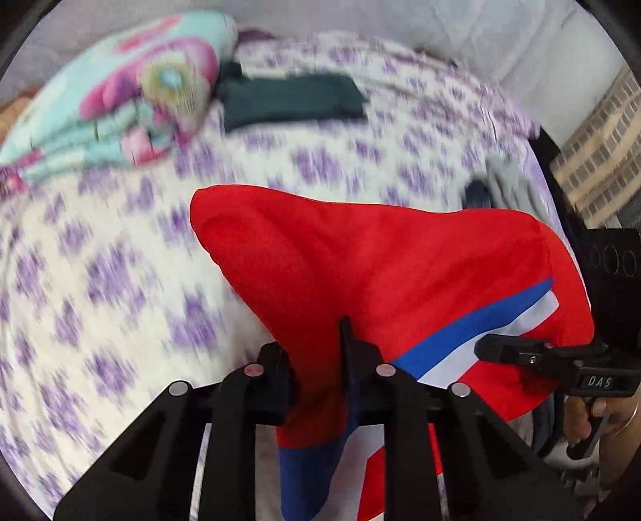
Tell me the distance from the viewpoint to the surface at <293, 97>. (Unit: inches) The depth is 13.9 inches.
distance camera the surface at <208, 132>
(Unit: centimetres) Around 28.2 centimetres.
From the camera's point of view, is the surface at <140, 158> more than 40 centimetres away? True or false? false
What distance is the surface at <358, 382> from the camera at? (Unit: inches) Estimated at 2.8 inches.
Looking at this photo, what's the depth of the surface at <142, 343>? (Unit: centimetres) It's 16.3 centimetres away.
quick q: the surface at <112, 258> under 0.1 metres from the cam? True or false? false
